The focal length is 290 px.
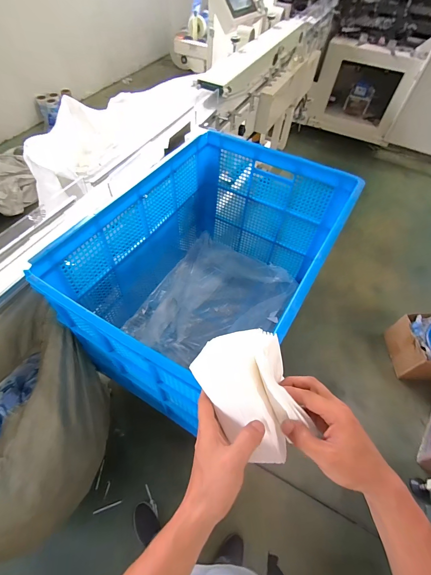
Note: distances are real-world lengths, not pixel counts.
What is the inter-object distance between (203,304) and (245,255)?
35.9 centimetres

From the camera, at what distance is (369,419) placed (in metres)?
1.63

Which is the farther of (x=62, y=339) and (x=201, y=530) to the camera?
(x=62, y=339)

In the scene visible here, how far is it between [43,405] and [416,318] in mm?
2038

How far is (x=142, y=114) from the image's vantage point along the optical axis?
220.1 cm

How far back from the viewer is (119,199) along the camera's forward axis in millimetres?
812

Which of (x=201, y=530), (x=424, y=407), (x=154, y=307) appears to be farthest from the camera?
(x=424, y=407)

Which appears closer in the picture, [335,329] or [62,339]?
[62,339]

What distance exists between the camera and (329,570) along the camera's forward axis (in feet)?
4.18

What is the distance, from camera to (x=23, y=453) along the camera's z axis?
734mm

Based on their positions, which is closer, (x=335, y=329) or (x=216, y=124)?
(x=216, y=124)

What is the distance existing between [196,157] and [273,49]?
1.58 meters

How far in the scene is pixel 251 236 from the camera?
1.34 metres

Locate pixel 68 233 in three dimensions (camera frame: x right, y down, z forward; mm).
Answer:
(-372, -134, 719)

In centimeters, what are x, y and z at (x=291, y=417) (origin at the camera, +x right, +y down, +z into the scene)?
(8.7, 15.1, 32.9)

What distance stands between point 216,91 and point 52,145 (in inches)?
37.02

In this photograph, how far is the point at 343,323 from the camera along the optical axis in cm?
187.4

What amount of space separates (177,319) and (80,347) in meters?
0.39

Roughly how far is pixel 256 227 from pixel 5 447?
1.16 m

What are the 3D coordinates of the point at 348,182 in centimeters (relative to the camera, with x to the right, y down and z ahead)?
(41.8, -32.8, 95.1)

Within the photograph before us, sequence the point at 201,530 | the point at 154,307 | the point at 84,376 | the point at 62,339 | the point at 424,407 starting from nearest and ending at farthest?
the point at 201,530
the point at 62,339
the point at 84,376
the point at 154,307
the point at 424,407

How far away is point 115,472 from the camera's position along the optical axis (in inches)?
53.52

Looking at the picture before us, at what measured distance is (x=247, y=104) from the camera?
1928 mm
